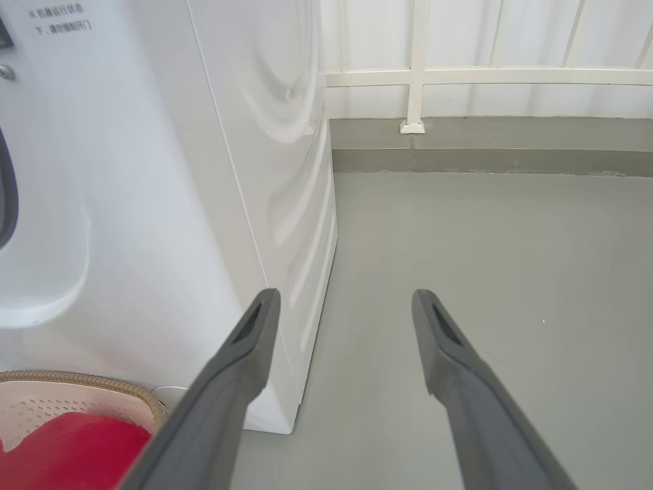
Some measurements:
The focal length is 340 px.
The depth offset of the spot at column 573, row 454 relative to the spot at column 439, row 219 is -449mm.
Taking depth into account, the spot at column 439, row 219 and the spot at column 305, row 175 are 492mm apart.
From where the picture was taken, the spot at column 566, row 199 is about 861mm away.
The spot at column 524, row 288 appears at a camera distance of 630mm.
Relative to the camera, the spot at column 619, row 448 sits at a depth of 390mm.
